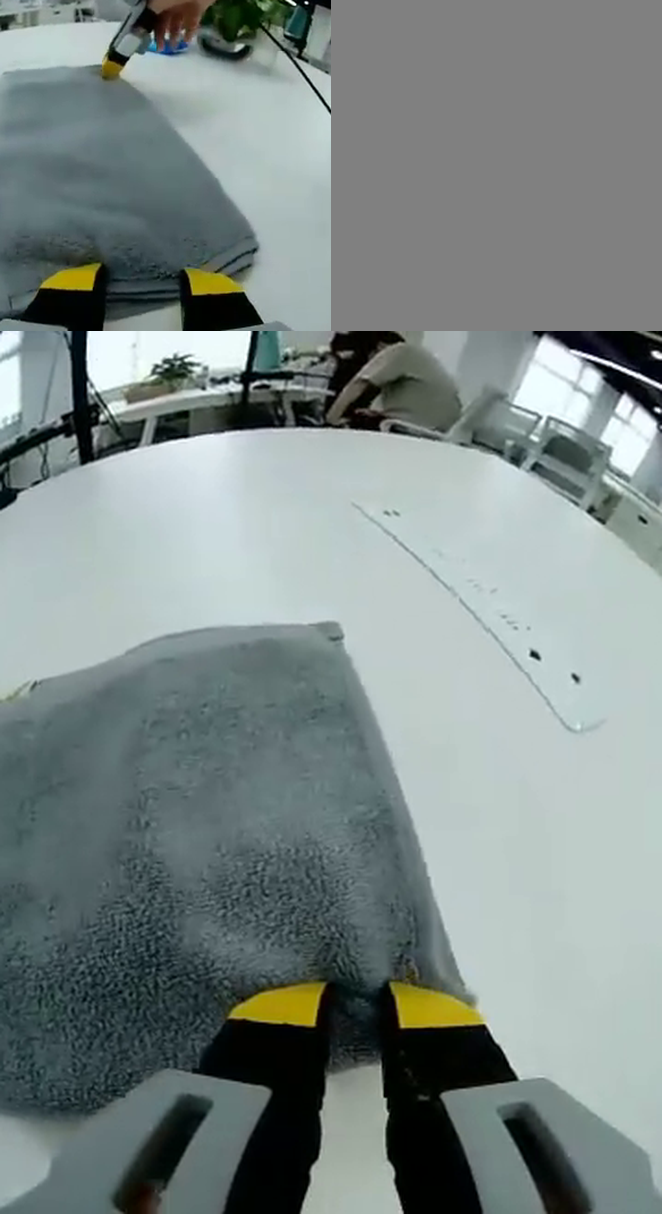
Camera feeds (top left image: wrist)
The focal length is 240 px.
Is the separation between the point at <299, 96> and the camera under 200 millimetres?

no

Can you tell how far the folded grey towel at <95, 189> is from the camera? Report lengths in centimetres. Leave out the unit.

15.5

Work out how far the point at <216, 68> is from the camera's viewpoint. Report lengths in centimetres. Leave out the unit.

52.6

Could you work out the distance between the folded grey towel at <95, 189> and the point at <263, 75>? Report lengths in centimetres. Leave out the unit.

59.8

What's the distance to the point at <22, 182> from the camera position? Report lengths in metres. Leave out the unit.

0.147

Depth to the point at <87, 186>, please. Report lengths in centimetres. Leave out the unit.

15.6

